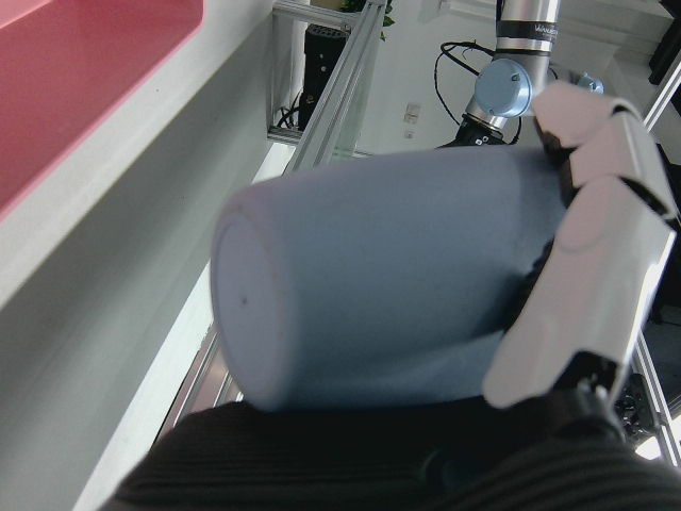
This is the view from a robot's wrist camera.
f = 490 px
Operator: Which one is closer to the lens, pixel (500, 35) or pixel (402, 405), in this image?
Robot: Pixel (402, 405).
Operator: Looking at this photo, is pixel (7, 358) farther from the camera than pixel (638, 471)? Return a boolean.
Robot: True
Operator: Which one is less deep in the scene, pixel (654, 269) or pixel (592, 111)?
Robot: Pixel (654, 269).
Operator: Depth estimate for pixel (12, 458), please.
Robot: 0.458 metres.
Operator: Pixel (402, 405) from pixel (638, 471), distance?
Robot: 0.048 metres.
